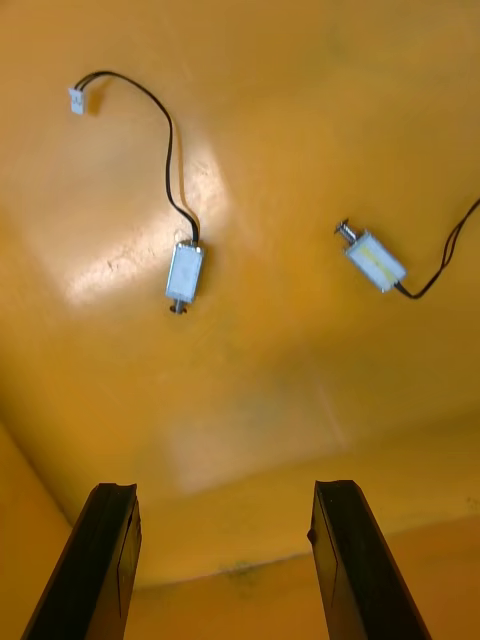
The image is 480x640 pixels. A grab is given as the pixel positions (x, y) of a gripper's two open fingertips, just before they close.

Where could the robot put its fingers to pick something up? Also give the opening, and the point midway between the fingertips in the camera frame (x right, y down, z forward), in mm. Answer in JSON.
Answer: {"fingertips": [[146, 264], [228, 289]], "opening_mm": 34, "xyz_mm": [-17, -13, 156]}

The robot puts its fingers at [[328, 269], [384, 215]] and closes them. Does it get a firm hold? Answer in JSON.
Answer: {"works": true}

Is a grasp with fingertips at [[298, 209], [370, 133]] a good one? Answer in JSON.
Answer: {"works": false, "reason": "misses"}

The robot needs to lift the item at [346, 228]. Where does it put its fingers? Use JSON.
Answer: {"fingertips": [[338, 292], [411, 228]]}

